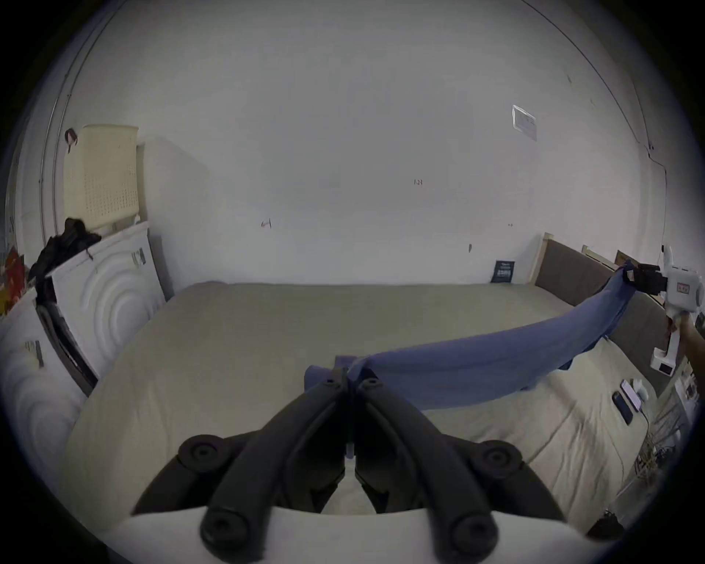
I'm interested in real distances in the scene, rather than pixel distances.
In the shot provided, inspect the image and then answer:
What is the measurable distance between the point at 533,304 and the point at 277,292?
1221 millimetres

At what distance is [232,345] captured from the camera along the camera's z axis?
0.515m

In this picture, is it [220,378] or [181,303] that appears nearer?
[220,378]

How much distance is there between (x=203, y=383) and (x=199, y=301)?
0.462 meters

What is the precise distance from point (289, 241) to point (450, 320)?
2.345 ft

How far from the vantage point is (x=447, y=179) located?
2.620 ft

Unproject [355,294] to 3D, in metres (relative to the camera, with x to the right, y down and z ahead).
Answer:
(0.010, 0.048, 0.846)

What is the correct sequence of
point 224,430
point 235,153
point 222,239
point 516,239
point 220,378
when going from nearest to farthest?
point 224,430 → point 220,378 → point 235,153 → point 222,239 → point 516,239

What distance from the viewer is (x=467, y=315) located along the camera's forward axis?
717 millimetres

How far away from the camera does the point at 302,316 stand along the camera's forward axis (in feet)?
2.227

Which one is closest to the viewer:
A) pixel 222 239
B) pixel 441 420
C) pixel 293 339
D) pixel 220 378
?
pixel 441 420

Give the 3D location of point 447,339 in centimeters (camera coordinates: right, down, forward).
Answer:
(29.2, 17.6, 58.7)

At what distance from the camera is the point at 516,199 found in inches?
33.85

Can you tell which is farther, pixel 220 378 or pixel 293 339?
pixel 293 339

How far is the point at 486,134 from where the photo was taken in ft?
2.304

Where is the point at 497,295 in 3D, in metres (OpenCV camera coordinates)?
(0.718, 0.064, 0.872)

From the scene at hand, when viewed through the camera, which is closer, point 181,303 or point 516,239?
point 181,303

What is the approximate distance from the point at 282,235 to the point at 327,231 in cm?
19.5

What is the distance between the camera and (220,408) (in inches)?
12.98

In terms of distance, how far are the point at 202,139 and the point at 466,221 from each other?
127.8cm

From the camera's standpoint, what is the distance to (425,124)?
0.682 meters

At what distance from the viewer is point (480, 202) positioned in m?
0.857

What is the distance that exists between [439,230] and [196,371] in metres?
1.057
